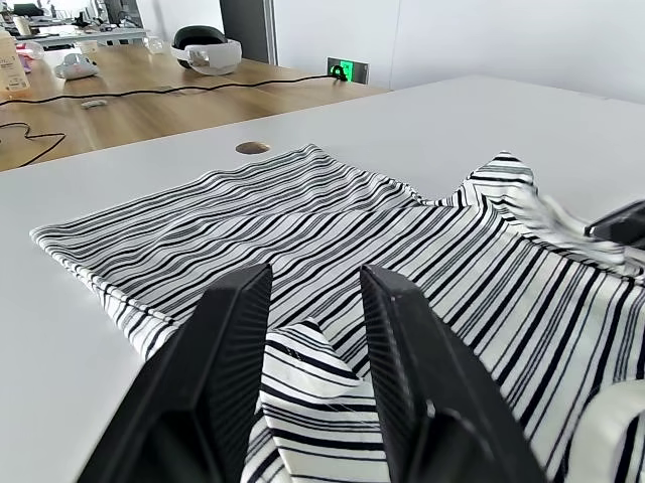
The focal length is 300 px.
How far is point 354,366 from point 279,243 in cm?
13.1

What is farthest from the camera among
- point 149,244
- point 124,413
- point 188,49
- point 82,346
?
point 188,49

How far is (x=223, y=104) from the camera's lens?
61.4 centimetres

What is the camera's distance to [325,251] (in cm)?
25.5

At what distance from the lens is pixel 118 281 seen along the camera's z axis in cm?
22.4

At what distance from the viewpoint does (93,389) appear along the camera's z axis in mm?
165

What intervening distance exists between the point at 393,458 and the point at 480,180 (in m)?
0.28

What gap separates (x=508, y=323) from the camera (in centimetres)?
20.0

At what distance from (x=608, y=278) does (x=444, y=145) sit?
0.29m

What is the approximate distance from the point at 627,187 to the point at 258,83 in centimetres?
74.7

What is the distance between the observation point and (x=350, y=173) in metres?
0.37

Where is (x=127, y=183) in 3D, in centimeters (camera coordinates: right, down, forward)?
(-21.9, -8.4, 34.0)

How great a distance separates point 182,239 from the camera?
0.869 feet

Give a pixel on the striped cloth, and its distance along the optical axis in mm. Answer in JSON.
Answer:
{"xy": [301, 216], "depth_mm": 294}

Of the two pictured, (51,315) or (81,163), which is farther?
(81,163)

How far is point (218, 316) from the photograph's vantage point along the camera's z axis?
0.07 m

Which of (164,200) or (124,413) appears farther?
(164,200)

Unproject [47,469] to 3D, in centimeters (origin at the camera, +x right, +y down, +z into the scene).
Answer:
(-12.7, 9.6, 13.6)
